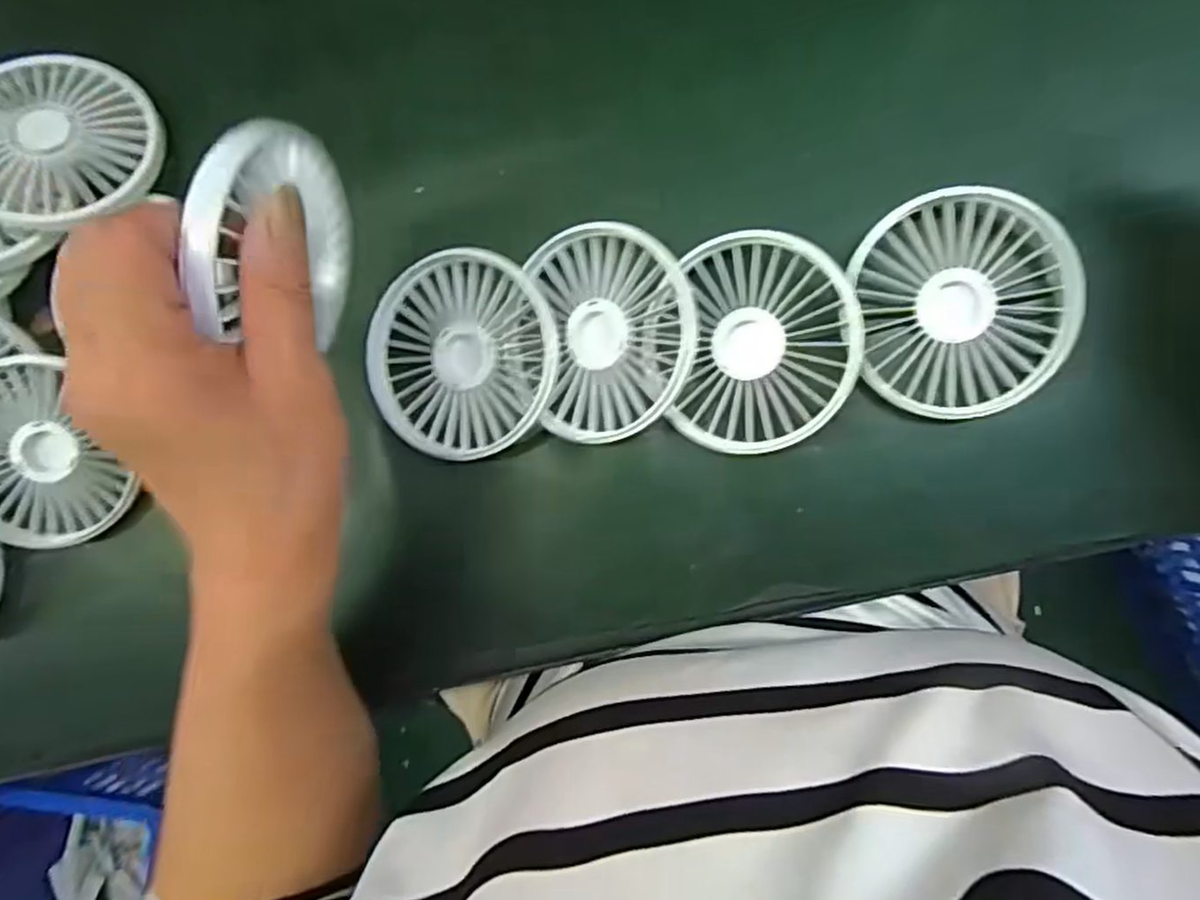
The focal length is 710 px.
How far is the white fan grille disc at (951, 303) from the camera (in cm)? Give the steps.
Opposite edges: (850, 282), (1086, 282)
Actual size ≈ 9.5 cm
Apparent size = 1086 - 850 = 236 px
Distance from the camera = focal length × actual size / apparent size = 710 × 9.5 / 236 = 28.6 cm
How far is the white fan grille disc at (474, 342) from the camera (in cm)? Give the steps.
Opposite edges: (462, 247), (462, 462)
Actual size ≈ 9.5 cm
Apparent size = 462 - 247 = 215 px
Distance from the camera = focal length × actual size / apparent size = 710 × 9.5 / 215 = 31.4 cm
